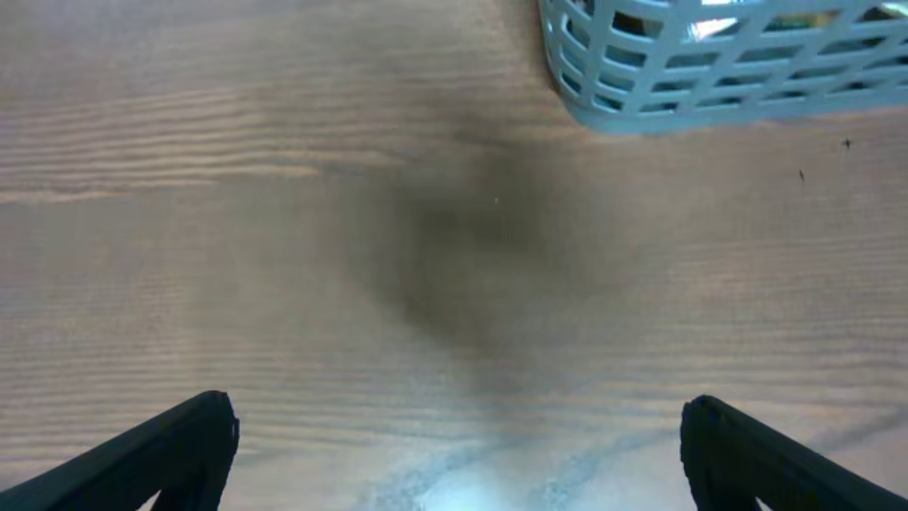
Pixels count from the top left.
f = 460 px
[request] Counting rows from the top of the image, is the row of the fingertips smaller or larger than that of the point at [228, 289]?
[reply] Larger
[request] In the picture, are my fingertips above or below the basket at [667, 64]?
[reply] Below
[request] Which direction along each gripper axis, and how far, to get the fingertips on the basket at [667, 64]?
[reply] 10.1 centimetres right, 5.8 centimetres up, 16.6 centimetres forward
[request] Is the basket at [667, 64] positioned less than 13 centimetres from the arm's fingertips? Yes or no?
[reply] No
